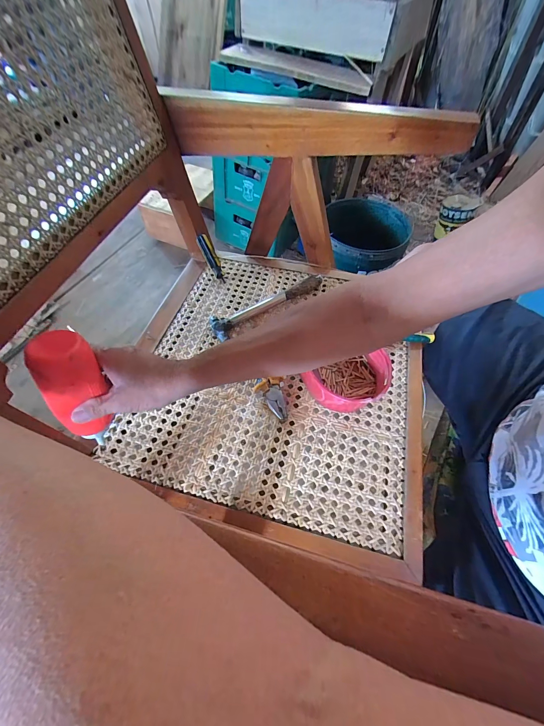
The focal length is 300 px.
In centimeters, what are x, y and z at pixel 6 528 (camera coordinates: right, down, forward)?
(-7.7, 4.8, 8.6)

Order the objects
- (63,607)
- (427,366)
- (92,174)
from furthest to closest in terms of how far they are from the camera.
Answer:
(427,366) → (92,174) → (63,607)

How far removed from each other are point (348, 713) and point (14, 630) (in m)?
0.09

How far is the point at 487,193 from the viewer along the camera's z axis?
71.66 inches

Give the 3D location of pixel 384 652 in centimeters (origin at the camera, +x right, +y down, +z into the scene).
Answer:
(4.3, 10.9, 11.2)

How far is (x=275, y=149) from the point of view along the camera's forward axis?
1.543ft

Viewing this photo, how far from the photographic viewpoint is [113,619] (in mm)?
76

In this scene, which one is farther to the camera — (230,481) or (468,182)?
(468,182)

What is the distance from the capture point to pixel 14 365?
99.9 centimetres

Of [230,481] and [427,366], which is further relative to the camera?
[427,366]

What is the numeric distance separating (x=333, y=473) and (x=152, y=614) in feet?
1.16

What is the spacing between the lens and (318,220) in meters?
0.55

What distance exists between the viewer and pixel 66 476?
0.10 metres

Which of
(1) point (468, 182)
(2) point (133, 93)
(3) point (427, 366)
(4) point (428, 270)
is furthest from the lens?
(1) point (468, 182)

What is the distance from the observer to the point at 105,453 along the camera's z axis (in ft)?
1.34

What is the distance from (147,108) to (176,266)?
909 mm

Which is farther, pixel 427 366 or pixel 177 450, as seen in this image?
pixel 427 366

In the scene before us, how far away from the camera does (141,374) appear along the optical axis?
33.9 cm

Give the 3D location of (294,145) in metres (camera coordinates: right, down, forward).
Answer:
(0.035, -0.334, 0.455)

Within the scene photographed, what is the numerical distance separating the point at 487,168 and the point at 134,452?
8.434ft

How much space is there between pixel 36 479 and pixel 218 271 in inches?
21.19

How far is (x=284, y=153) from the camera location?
0.47 m

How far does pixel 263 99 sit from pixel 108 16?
0.20m
